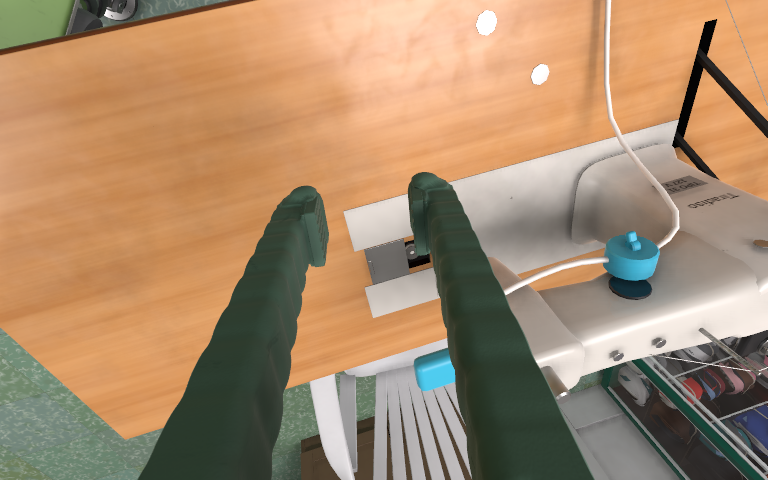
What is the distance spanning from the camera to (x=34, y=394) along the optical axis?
1388 millimetres

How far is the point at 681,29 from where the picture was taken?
408 mm

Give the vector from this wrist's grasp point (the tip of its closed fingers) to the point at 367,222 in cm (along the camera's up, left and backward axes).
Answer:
(0.4, 0.9, -21.0)

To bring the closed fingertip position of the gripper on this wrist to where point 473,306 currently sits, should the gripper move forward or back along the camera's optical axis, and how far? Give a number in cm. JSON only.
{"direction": "back", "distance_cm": 12.4}

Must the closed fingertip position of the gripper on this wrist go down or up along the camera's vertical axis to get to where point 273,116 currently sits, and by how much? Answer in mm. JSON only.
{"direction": "up", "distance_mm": 103}

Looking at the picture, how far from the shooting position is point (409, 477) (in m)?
1.660

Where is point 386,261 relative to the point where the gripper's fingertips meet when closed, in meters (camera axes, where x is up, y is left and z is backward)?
(-0.045, -0.014, -0.246)

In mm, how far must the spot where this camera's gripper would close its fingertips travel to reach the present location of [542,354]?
186

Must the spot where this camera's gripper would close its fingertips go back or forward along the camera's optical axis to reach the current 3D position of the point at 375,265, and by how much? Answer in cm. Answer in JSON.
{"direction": "forward", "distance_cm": 24.6}

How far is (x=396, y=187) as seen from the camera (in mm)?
429

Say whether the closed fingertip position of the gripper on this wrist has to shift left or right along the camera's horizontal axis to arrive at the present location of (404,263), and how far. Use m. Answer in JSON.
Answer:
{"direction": "right", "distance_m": 0.037}

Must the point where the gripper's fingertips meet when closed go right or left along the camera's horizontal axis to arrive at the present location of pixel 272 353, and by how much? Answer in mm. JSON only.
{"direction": "left", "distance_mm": 23}

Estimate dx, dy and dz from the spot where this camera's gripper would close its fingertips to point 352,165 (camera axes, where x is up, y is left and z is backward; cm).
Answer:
(6.4, 2.4, -17.0)

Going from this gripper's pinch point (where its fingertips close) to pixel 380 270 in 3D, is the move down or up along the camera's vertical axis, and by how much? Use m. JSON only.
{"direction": "down", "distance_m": 0.057}

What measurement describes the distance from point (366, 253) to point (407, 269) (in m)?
0.065

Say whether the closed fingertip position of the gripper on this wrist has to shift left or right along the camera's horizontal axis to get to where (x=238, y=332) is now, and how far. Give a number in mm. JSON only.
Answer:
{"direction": "left", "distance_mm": 33}

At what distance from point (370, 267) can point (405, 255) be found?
0.157 feet

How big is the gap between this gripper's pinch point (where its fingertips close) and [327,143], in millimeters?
179

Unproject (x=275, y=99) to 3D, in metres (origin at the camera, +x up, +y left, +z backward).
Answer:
(0.133, 0.103, -0.351)

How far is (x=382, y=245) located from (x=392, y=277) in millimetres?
55
